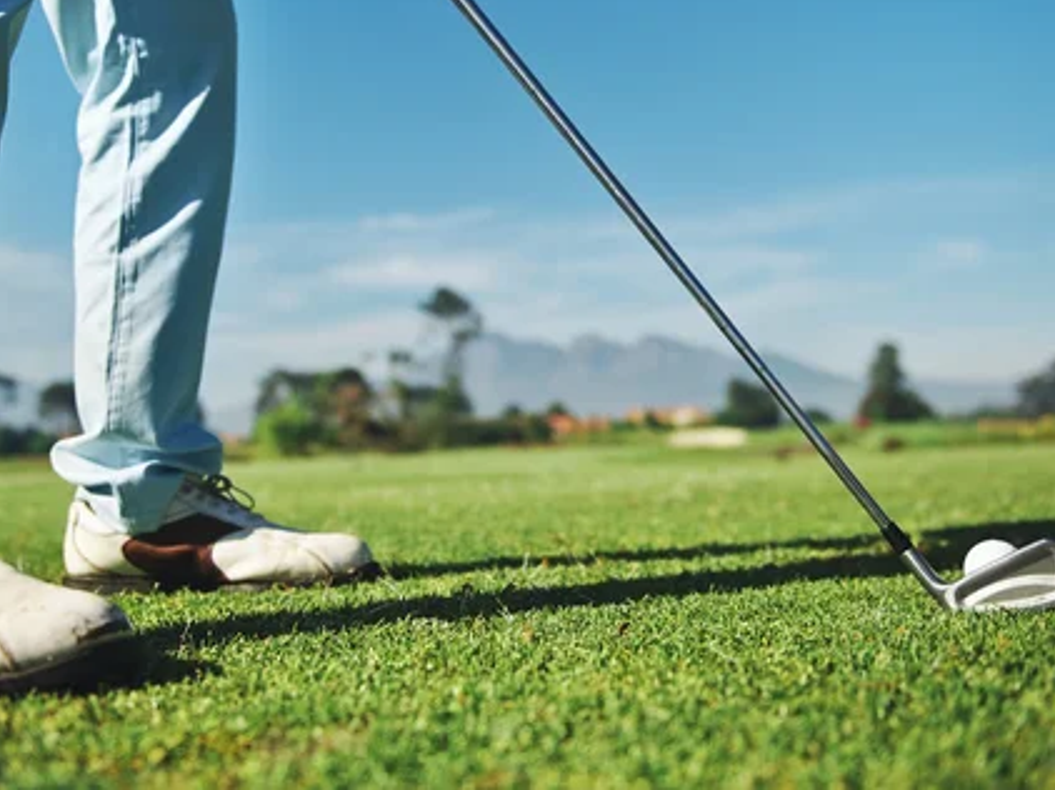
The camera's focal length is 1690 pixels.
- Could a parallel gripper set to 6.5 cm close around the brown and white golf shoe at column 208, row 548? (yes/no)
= No.
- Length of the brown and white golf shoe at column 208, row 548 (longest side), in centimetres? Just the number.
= 27
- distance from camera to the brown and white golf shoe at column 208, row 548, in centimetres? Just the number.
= 150
